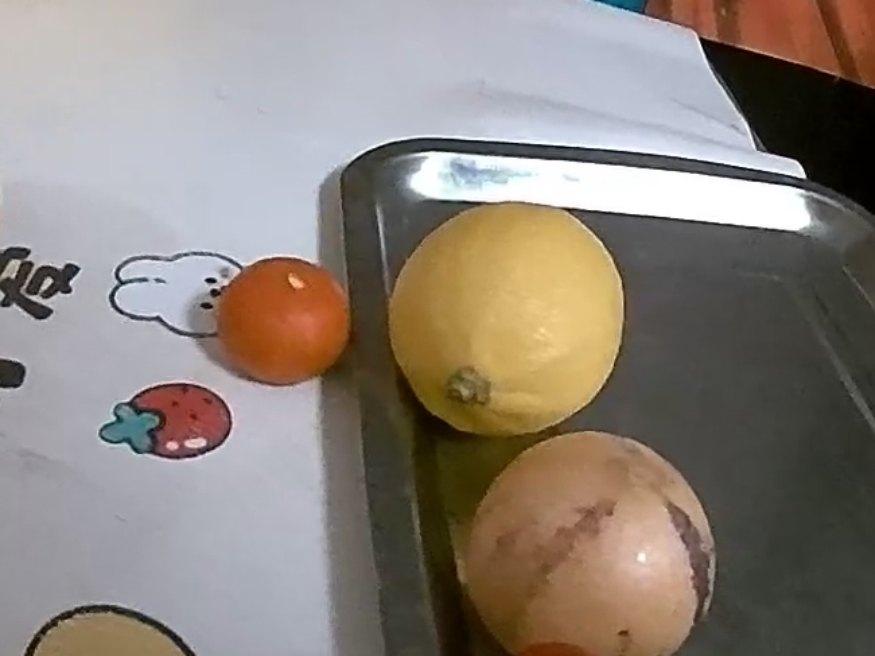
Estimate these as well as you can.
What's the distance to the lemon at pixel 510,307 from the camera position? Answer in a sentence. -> The lemon at pixel 510,307 sits 21.7 cm from the camera.
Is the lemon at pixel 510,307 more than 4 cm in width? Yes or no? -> yes
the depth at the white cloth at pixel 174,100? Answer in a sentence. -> The camera is separated from the white cloth at pixel 174,100 by 33.6 cm.
